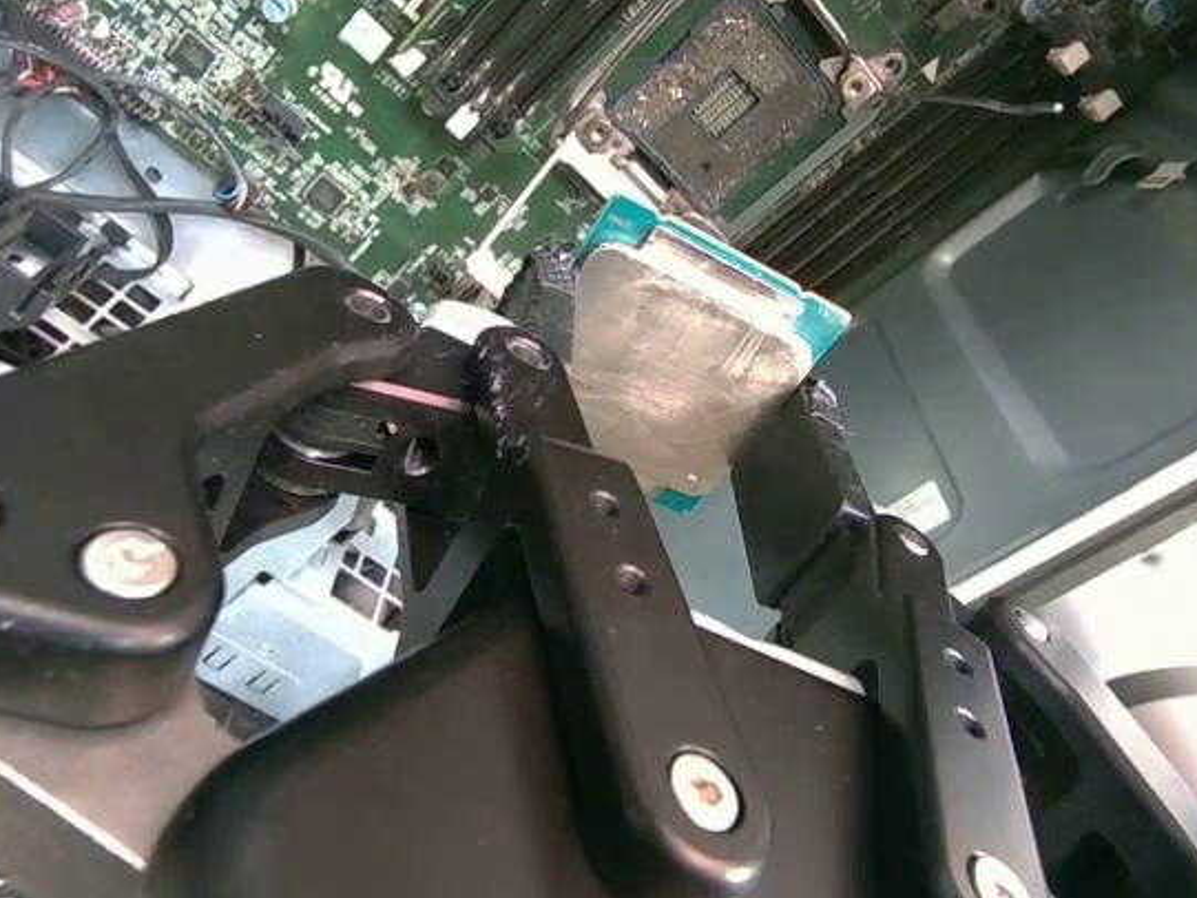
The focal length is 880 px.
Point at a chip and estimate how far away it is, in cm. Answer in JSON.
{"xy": [735, 94], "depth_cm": 28.4}
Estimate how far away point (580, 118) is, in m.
0.286
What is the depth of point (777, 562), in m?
0.128
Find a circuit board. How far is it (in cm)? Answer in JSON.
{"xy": [346, 5], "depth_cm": 27.2}
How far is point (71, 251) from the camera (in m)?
0.264
